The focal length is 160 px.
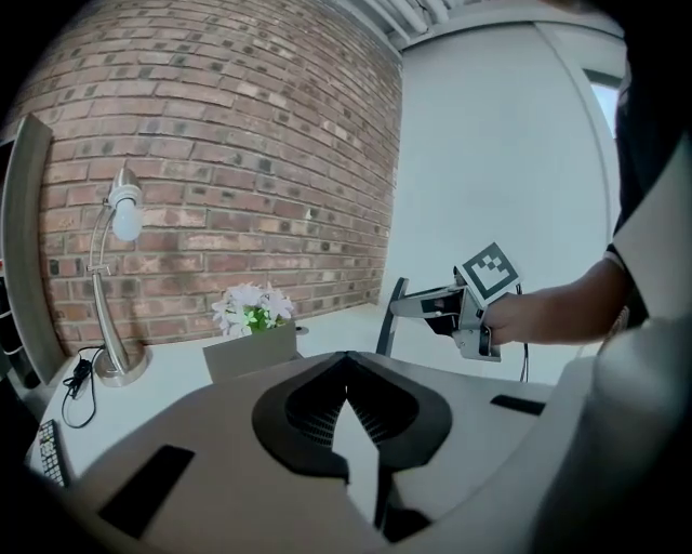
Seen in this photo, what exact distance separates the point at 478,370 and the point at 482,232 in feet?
1.836

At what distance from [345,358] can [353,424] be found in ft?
0.922

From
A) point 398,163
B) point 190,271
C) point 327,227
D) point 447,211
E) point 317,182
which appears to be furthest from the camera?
point 398,163

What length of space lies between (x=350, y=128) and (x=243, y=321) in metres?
0.798

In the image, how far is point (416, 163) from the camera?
754 millimetres

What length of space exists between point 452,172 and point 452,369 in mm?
849

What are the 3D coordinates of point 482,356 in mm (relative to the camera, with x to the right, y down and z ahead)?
(192, 113, 171)

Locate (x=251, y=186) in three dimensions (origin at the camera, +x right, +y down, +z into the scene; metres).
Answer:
(-0.261, -0.250, 0.397)

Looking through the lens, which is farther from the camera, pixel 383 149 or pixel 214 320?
pixel 383 149

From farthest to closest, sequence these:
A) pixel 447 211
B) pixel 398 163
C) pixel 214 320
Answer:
pixel 398 163, pixel 447 211, pixel 214 320

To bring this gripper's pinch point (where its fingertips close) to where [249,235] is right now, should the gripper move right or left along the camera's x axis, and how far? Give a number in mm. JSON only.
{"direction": "left", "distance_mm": 281}

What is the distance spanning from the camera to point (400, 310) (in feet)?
0.803

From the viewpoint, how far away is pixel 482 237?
0.573 meters

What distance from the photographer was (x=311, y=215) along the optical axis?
1.816ft

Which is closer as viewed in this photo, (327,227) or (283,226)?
(283,226)

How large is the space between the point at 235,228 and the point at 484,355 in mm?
596

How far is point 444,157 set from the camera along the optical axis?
642 mm

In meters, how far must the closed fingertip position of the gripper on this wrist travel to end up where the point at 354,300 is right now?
0.718

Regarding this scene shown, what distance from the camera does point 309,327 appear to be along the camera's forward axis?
1.896 ft

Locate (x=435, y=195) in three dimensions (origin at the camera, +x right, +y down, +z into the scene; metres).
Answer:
(0.460, -0.398, 0.711)

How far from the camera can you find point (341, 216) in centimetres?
64.3

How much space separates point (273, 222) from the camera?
1.539 ft

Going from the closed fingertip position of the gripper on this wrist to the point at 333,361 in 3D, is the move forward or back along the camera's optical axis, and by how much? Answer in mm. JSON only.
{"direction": "back", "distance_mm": 24}

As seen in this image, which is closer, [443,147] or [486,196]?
[486,196]

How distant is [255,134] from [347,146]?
37.0 centimetres

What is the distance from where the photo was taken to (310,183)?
1.701 feet

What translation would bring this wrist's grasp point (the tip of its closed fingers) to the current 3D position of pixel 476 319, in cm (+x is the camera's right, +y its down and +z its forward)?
(15.5, 0.2, 5.5)
